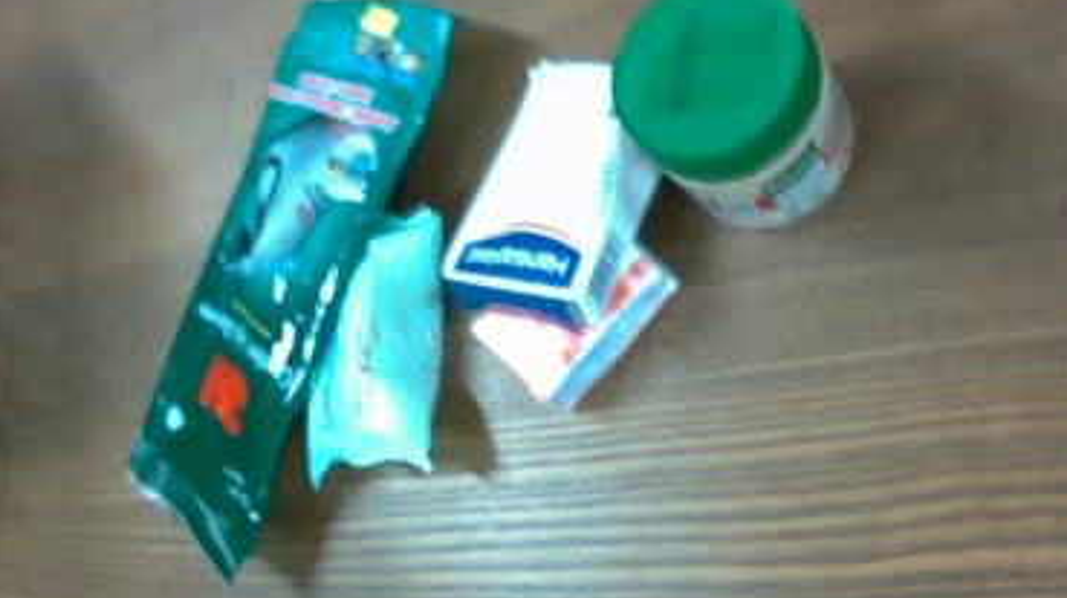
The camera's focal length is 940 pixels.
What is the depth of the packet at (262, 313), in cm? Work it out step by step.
Physical size ≈ 28.4 cm
Edges: (182, 517), (387, 2)
Size in the image = √((387 - 182)² + (517 - 2)²) = 554 px
Distance = focal length × physical size / size in the image = 940 × 28.4 / 554 = 48.2 cm
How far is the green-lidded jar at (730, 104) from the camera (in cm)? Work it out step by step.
Physical size ≈ 6.2 cm
Edges: (649, 153), (821, 52)
Size in the image = √((821 - 649)² + (153 - 52)²) = 199 px
Distance = focal length × physical size / size in the image = 940 × 6.2 / 199 = 29.3 cm
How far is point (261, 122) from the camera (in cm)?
51.6
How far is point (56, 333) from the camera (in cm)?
61.2
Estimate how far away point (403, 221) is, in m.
0.435
